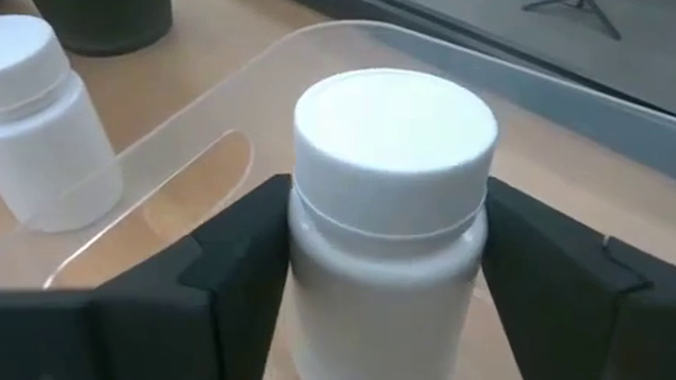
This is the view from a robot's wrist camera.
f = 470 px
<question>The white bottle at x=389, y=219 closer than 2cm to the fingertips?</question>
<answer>No</answer>
